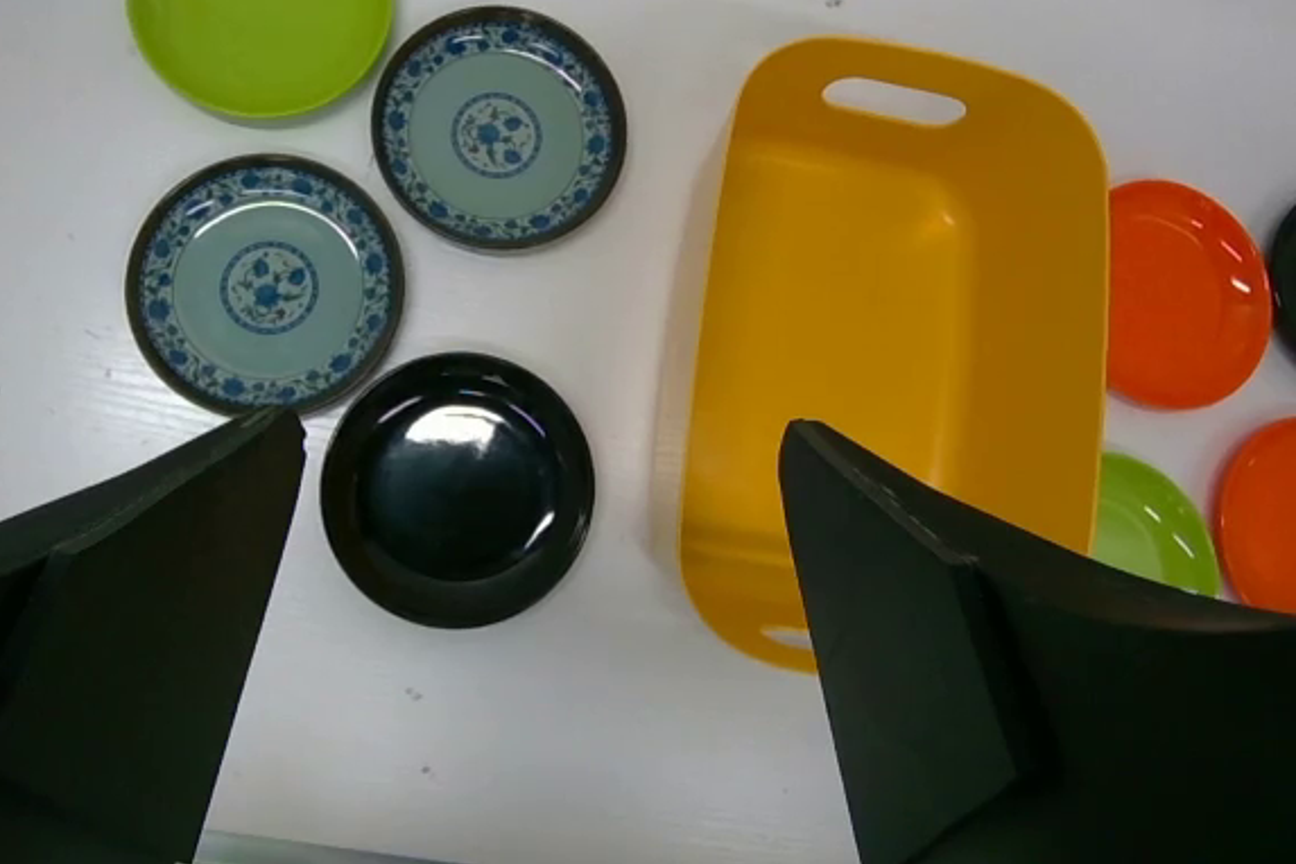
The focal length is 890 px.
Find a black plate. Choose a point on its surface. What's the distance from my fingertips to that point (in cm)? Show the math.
Where the fingertips would meet: pixel (535, 431), depth ≈ 14.9 cm
Black plate: pixel (460, 464), depth ≈ 49.7 cm
Ahead = object depth - fingertip depth = 49.7 - 14.9 = 34.8 cm
Right of the fingertips ≈ -5.6 cm
Down from the fingertips ≈ 5.8 cm
Distance = √(ahead² + right² + down²) = √(34.8² + (-5.6)² + 5.8²) = 35.7 cm
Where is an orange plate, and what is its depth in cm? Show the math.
Position in the image: (1188, 272)
Edge pixels: (1188, 408), (1191, 191)
Size in the image = √((1191 - 1188)² + (408 - 191)²) = 217 px
Actual size ≈ 14.3 cm
Distance from the camera = focal length × actual size / size in the image = 890 × 14.3 / 217 = 58.6 cm
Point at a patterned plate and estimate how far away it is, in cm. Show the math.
Position in the image: (263, 283)
Edge pixels: (127, 284), (401, 284)
Size in the image = 401 - 127 = 274 px
Actual size ≈ 14.8 cm
Distance from the camera = focal length × actual size / size in the image = 890 × 14.8 / 274 = 48.1 cm
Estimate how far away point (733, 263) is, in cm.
54.4
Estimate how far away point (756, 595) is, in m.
0.505
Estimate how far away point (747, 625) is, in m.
0.451
